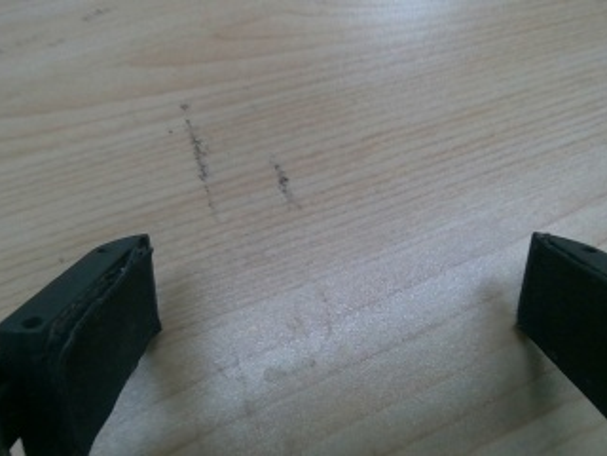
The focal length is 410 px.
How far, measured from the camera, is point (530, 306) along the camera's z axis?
8.8cm

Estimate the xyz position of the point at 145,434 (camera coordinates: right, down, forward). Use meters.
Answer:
(-0.036, 0.047, 0.092)

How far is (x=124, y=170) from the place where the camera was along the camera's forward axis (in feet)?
0.397

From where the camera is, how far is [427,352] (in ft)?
0.322

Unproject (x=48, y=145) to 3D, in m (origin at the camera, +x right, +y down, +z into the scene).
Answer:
(-0.079, -0.026, 0.125)

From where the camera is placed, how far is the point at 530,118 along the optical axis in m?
0.125

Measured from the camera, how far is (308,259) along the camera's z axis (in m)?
0.108

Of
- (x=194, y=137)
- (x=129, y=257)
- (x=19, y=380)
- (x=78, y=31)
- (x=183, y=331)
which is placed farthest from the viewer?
(x=78, y=31)

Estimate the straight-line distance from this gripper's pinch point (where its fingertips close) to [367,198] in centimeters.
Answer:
1.9

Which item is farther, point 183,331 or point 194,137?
point 194,137

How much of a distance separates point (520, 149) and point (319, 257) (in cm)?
6.8

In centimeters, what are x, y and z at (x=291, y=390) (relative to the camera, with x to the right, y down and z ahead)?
(-0.3, 3.8, 9.5)

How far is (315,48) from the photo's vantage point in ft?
0.456

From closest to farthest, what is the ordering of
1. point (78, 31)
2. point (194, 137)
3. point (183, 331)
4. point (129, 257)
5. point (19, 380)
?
point (19, 380) < point (129, 257) < point (183, 331) < point (194, 137) < point (78, 31)

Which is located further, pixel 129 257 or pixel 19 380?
pixel 129 257

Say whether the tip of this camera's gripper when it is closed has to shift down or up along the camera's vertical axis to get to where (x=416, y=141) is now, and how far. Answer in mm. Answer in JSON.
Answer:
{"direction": "up", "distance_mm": 33}

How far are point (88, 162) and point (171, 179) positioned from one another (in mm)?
27

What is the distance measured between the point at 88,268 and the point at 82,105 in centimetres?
8.3

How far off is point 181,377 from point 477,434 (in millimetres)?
68

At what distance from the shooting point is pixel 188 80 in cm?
13.5

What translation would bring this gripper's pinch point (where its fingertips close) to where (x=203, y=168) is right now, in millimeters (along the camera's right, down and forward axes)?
(-36, -25, 7)

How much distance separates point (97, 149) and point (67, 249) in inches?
1.30

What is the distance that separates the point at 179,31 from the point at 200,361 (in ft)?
0.371

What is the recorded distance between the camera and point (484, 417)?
9.2 cm

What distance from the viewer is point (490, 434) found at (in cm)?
9.1

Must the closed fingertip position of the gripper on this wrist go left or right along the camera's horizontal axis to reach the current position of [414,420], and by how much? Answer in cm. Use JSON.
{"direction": "right", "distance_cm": 1.8}

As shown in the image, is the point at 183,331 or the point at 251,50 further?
the point at 251,50
